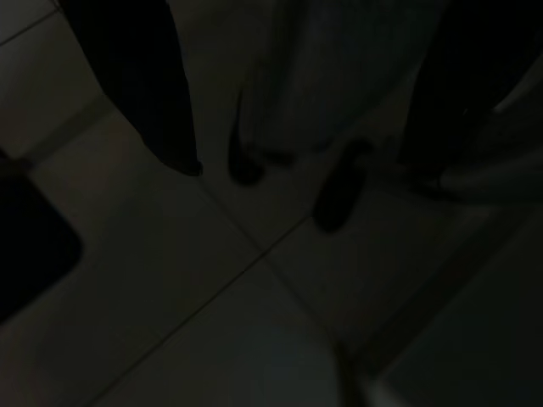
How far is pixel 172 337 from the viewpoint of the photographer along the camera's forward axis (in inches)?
23.08

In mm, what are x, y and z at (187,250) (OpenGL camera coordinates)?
(-147, -89, -598)

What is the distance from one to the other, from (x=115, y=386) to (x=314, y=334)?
349mm

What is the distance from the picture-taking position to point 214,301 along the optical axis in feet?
1.949

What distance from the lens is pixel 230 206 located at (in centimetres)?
60.7

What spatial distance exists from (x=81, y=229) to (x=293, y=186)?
374 millimetres

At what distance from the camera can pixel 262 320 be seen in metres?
0.600

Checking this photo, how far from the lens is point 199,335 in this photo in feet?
1.928

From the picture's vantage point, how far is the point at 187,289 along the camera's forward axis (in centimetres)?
59.3

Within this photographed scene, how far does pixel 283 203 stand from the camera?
2.001 ft

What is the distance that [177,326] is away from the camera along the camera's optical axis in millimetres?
588

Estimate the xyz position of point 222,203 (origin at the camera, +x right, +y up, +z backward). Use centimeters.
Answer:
(-8.7, -0.8, -60.7)

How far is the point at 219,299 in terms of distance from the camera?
0.595 meters

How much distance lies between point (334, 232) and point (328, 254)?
0.040 m

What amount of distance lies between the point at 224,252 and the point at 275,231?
3.80 inches

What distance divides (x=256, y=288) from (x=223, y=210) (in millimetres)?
149

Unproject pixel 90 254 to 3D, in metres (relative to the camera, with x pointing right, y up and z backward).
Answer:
(-0.312, -0.095, -0.588)

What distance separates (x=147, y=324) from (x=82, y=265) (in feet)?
0.490
